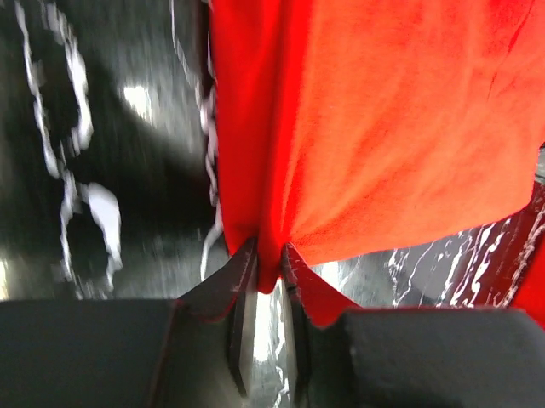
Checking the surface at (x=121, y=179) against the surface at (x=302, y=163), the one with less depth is the surface at (x=121, y=179).
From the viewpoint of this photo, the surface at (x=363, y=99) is 0.147 m away.
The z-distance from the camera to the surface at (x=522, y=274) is 0.481 m.
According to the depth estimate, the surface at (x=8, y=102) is 0.089 m from the camera.
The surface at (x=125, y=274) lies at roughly 0.129 m from the camera.
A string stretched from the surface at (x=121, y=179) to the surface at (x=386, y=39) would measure 0.121 m.
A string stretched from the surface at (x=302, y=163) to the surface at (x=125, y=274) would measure 0.083 m.
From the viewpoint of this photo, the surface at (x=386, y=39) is 0.141 m away.
